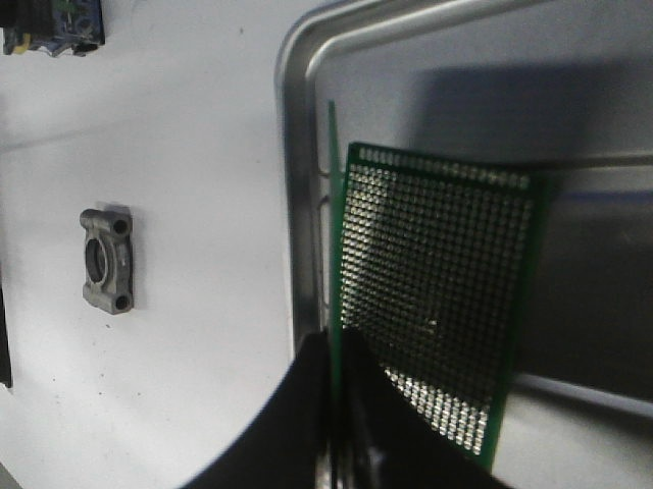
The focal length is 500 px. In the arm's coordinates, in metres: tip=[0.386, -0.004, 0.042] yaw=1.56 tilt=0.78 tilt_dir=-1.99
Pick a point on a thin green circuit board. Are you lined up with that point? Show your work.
Thin green circuit board: pixel (339, 226)
Where the gripper would land if it went straight down: (421, 336)
Gap right in the picture ≈ -0.015 m
Gap up in the picture ≈ 0.032 m
Picture right, in the arm's axes = (cos(yaw), sin(yaw)) = (cos(1.56), sin(1.56)) = (0.011, 1.000)
Picture up, in the arm's axes = (-sin(yaw), cos(yaw)) = (-1.000, 0.011)
Move = gap right * picture right + gap up * picture up = -0.015 * (0.011, 1.000) + 0.032 * (-1.000, 0.011) = (-0.032, -0.015) m
New position = tip + move = (0.386, -0.004) + (-0.032, -0.015) = (0.354, -0.019) m
Length of the move = sqrt((-0.032)^2 + (-0.015)^2) = 0.035 m
Lined up (within 0.02 m)? 0.035 >= 0.02, so no
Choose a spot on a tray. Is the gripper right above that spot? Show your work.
Tray: pixel (296, 183)
Where the gripper would land if it went straight down: (421, 336)
Gap right in the picture ≈ -0.044 m
Gap up in the picture ≈ 0.045 m
Picture right, in the arm's axes = (cos(yaw), sin(yaw)) = (cos(1.56), sin(1.56)) = (0.011, 1.000)
Picture up, in the arm's axes = (-sin(yaw), cos(yaw)) = (-1.000, 0.011)
Move = gap right * picture right + gap up * picture up = -0.044 * (0.011, 1.000) + 0.045 * (-1.000, 0.011) = (-0.045, -0.044) m
New position = tip + move = (0.386, -0.004) + (-0.045, -0.044) = (0.341, -0.048) m
Length of the move = sqrt((-0.045)^2 + (-0.044)^2) = 0.063 m
Lined up (within 0.02 m)? 0.063 >= 0.02, so no
